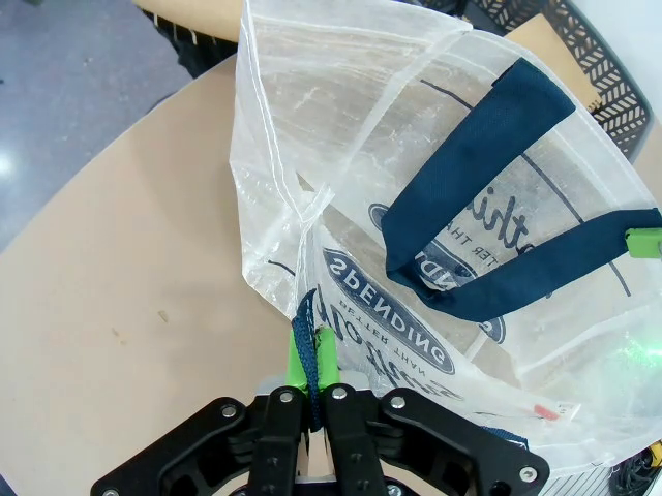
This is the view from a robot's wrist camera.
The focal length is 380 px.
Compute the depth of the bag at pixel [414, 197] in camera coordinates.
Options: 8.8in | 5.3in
8.8in
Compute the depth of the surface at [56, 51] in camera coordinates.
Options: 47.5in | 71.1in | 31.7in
47.5in
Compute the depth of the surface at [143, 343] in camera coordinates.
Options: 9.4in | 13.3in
13.3in
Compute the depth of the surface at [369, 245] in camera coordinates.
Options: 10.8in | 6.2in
10.8in
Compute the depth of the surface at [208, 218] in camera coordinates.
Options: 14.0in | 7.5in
14.0in
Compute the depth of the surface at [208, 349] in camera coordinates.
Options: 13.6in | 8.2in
13.6in
